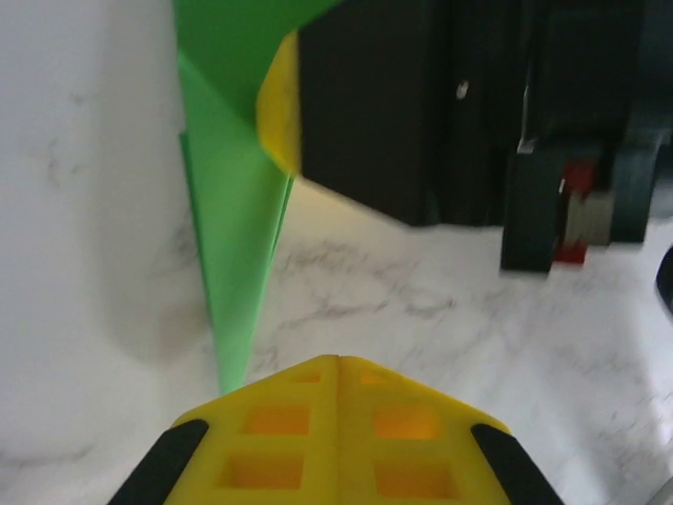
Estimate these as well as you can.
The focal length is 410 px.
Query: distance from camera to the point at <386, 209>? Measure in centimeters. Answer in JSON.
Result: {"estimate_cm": 9.6}
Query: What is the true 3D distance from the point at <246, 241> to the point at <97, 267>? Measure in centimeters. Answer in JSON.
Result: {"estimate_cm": 4.4}
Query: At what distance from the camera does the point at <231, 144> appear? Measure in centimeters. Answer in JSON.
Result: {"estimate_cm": 13.2}
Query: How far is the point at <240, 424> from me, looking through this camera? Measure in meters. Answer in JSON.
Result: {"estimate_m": 0.065}
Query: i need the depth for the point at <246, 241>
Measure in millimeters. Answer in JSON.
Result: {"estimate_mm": 137}
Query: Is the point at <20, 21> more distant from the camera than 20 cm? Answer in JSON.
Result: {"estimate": false}
